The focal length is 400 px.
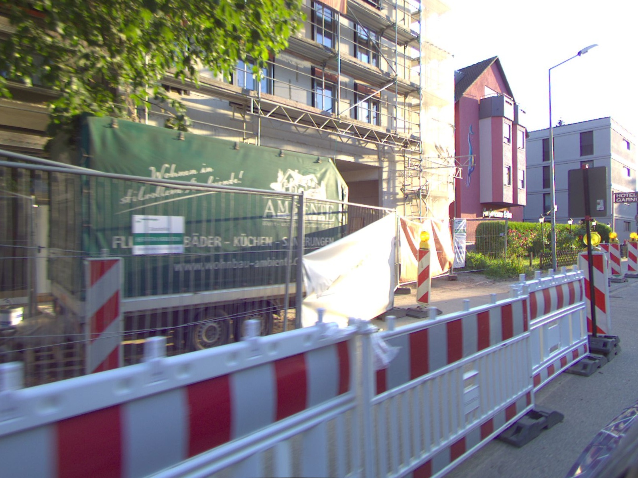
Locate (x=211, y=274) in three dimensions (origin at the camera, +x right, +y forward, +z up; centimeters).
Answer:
(-130, 469, -41)

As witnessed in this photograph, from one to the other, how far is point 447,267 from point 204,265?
10.00 metres

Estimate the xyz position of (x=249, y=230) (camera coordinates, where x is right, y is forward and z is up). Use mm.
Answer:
(-870, 4901, 109)

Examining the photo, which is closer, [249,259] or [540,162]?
[249,259]

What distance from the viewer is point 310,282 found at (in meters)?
4.67

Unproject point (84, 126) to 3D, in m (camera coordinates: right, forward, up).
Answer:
(-2.26, 3.69, 1.05)

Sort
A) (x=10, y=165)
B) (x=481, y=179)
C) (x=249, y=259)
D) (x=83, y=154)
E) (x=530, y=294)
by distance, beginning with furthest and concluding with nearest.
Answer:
(x=481, y=179) → (x=530, y=294) → (x=249, y=259) → (x=83, y=154) → (x=10, y=165)

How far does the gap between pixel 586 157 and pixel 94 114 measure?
48.8 metres

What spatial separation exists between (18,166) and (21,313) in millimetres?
4608

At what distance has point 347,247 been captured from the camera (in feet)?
18.5

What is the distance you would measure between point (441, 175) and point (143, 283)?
14.8 metres

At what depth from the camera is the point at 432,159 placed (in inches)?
637

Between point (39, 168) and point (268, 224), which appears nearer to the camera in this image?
point (39, 168)

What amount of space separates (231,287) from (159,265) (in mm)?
1021

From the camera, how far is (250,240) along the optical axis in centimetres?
428

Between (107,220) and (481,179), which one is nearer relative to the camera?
(107,220)

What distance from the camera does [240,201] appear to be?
476 cm

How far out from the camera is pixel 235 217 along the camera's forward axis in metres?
4.40

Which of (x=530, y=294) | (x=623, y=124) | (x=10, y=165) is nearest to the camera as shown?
(x=10, y=165)

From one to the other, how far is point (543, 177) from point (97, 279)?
4994 cm

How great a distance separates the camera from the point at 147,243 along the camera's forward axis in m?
3.16

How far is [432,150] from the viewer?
16.3 m

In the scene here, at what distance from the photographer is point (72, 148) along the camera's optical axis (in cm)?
380
